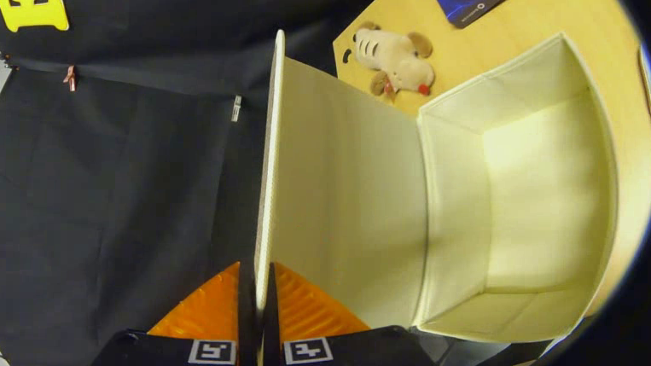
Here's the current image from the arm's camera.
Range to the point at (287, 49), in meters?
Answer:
0.881 m.
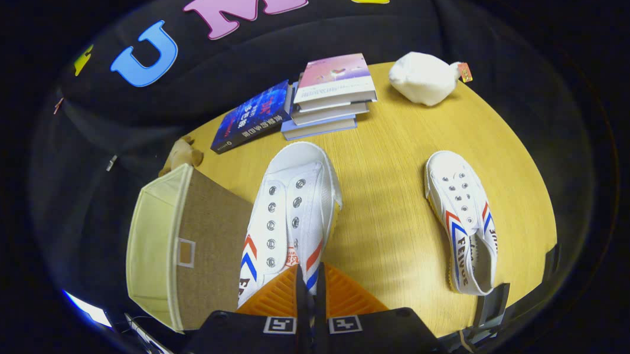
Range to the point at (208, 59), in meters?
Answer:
0.507 m.
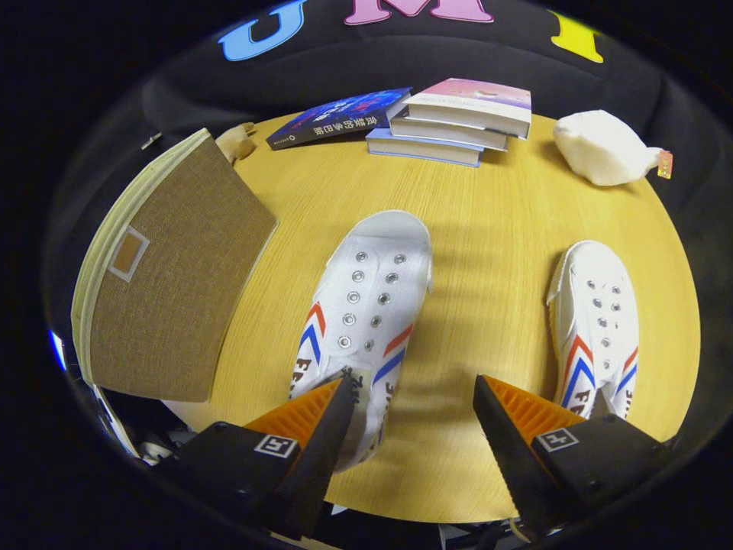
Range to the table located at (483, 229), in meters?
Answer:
0.236 m.
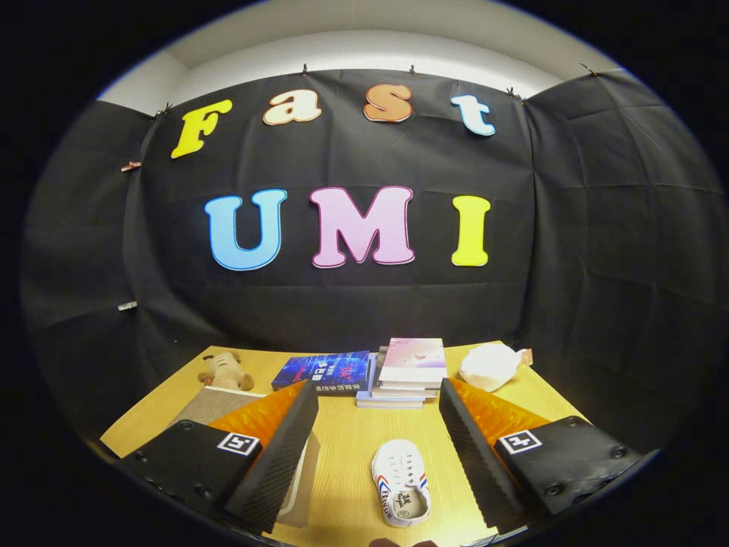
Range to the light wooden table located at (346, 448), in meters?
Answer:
0.387 m.
